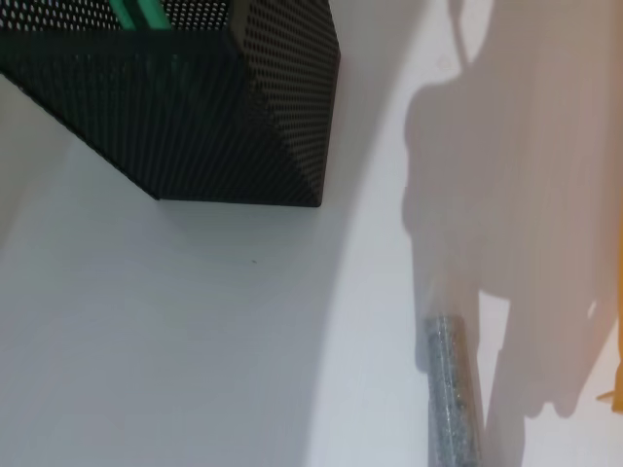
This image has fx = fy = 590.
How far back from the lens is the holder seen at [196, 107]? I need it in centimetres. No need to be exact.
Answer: 16 centimetres.
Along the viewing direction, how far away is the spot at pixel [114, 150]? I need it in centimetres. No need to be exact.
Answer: 20 centimetres.
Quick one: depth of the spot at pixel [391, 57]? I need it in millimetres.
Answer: 243 millimetres.
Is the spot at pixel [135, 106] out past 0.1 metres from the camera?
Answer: Yes.
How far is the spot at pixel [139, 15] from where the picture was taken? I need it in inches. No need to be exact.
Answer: 8 inches.
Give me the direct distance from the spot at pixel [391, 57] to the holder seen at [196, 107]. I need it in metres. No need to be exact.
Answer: 0.11 metres.
